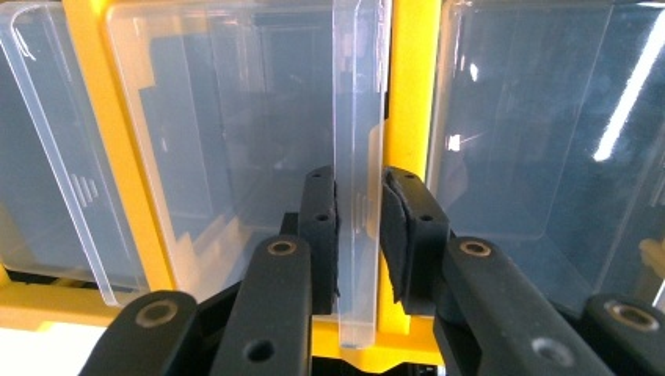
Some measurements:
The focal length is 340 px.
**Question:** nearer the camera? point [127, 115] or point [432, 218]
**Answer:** point [432, 218]

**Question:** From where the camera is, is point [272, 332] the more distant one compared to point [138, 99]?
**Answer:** no

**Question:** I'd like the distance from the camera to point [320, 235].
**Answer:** 80 mm

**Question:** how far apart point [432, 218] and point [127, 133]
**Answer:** 100 mm

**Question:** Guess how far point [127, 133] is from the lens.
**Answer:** 113 mm

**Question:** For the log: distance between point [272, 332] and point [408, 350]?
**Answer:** 91 mm

